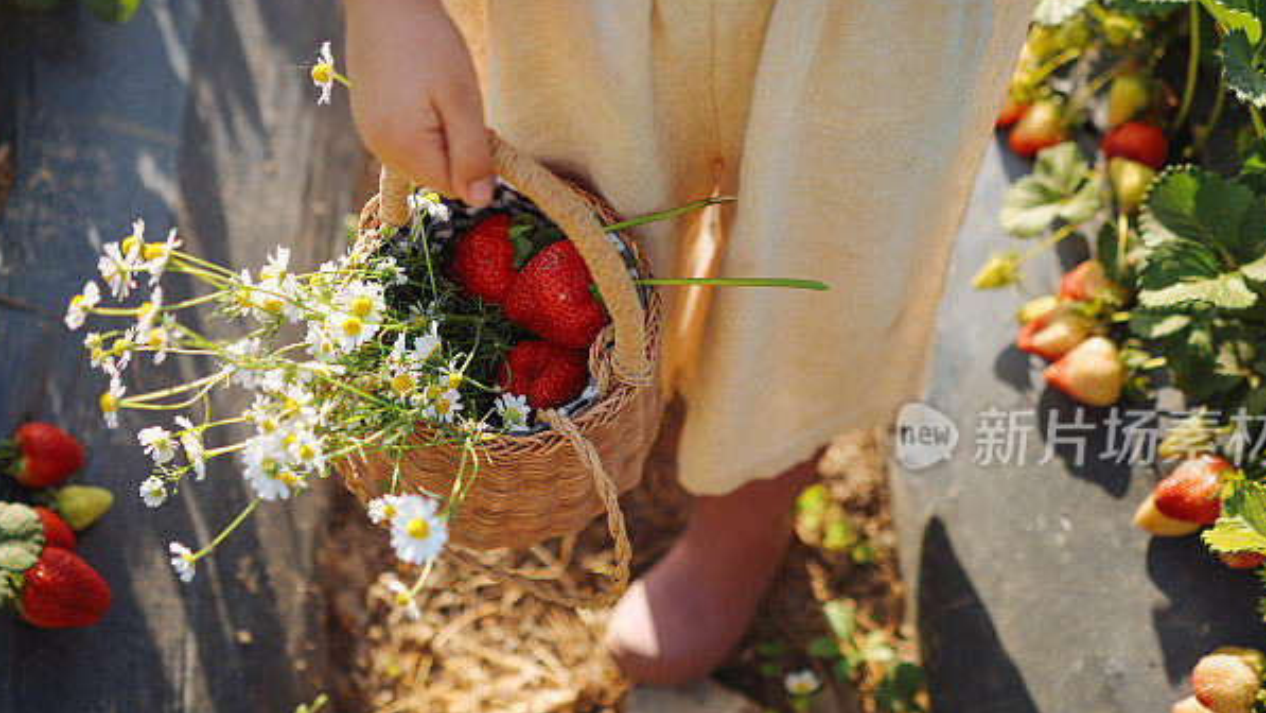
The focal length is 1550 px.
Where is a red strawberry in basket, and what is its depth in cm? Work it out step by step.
Pixel: (556, 298)
Edges: (531, 259), (588, 344)
Span in the image = √((588 - 531)² + (344 - 259)²) = 102 px
Actual span ≈ 4.4 cm
Depth = focal length × actual span / span in the image = 1550 × 4.4 / 102 = 66.9 cm
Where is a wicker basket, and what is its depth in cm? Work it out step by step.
Pixel: (567, 446)
Edges: (533, 590), (567, 183)
Span in the image = √((567 - 533)² + (590 - 183)²) = 408 px
Actual span ≈ 17.1 cm
Depth = focal length × actual span / span in the image = 1550 × 17.1 / 408 = 65.0 cm
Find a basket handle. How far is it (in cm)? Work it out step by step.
Pixel: (575, 232)
Edges: (384, 166), (652, 357)
Span in the image = √((652 - 384)² + (357 - 166)²) = 329 px
Actual span ≈ 12.8 cm
Depth = focal length × actual span / span in the image = 1550 × 12.8 / 329 = 60.3 cm
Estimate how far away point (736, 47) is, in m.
0.644
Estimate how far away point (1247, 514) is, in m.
0.712
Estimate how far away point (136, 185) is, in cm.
92.7
